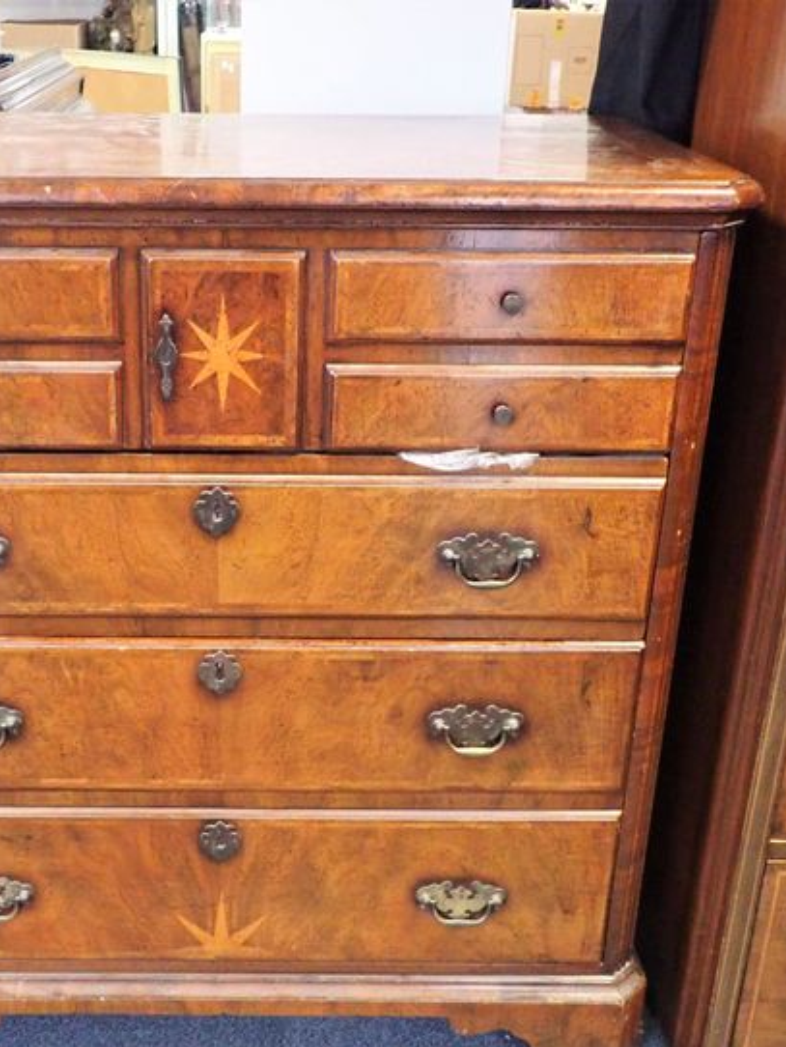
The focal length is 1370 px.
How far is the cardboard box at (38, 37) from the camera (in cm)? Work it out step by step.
Opposite edges: (0, 38), (85, 36)
True size ≈ 29.7 cm
Size in pixels = √((85 - 0)² + (38 - 36)²) = 85 px
Depth = focal length · true size / size in pixels = 1370 · 29.7 / 85 = 478.7 cm
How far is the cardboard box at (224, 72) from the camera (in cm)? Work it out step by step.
Opposite edges: (222, 30), (222, 114)
True size ≈ 26.0 cm
Size in pixels = 114 - 30 = 84 px
Depth = focal length · true size / size in pixels = 1370 · 26.0 / 84 = 424.0 cm
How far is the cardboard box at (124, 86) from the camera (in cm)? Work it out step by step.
Opposite edges: (67, 59), (178, 63)
True size ≈ 36.0 cm
Size in pixels = √((178 - 67)² + (63 - 59)²) = 111 px
Depth = focal length · true size / size in pixels = 1370 · 36.0 / 111 = 444.3 cm
